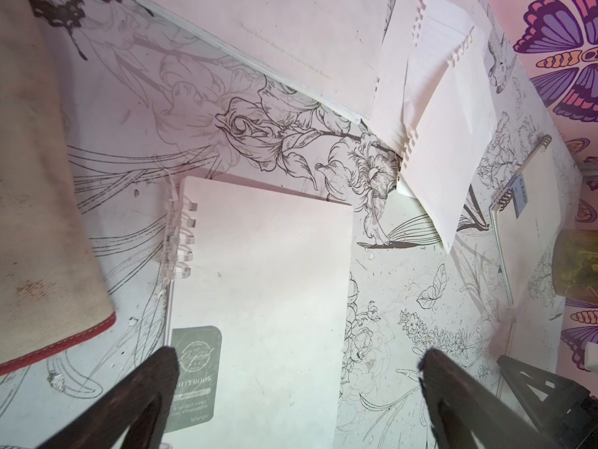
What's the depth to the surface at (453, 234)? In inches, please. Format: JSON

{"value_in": 13}

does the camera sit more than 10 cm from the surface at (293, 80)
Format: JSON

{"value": true}

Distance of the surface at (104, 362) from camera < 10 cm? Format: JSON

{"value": false}

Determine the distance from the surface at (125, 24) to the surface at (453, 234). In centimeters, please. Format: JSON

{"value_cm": 37}

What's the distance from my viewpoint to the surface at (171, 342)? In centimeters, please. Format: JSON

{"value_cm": 16}

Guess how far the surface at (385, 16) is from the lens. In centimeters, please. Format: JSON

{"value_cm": 24}

